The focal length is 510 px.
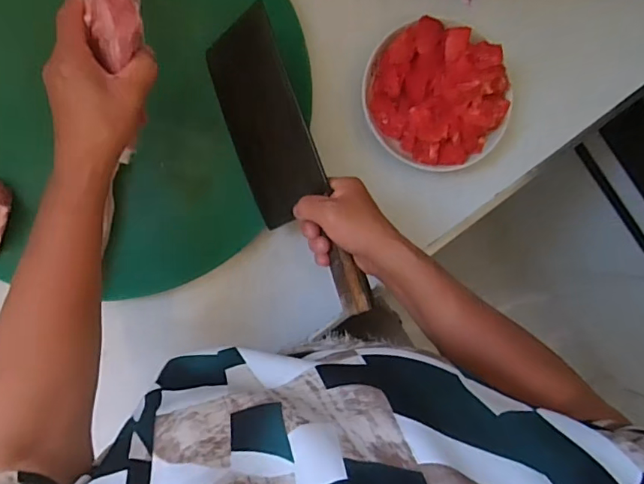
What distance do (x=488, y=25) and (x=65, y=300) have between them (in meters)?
0.636

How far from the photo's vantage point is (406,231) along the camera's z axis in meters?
0.637

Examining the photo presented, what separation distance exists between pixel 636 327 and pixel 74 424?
3.981 ft

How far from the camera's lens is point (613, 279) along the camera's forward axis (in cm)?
115.7

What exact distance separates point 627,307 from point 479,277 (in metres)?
0.469

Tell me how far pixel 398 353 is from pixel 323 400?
0.068 metres

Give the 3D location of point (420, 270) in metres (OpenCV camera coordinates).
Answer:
(0.084, 0.025, 0.440)

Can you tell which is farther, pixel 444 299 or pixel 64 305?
pixel 444 299

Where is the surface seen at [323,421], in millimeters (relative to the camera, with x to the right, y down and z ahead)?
(1, 92, 261)

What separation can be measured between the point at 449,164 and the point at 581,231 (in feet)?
2.397

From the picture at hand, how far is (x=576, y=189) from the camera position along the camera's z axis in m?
1.129

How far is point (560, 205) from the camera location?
3.940ft

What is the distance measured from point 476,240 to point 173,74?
1.165m

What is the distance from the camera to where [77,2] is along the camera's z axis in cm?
37.6

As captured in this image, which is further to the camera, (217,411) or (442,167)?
(442,167)

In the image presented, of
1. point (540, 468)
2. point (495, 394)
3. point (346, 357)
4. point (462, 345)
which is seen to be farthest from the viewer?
point (462, 345)

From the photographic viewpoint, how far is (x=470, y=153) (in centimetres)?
59.9

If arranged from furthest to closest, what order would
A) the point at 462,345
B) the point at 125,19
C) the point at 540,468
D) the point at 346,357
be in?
the point at 462,345
the point at 125,19
the point at 346,357
the point at 540,468

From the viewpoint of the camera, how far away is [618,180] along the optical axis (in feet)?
2.961

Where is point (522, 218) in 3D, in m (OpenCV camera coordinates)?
(0.511, -0.060, 1.330)

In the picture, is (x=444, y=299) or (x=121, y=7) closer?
(x=121, y=7)

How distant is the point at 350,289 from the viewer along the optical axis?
0.487 m

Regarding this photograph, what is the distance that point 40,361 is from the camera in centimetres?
33.9
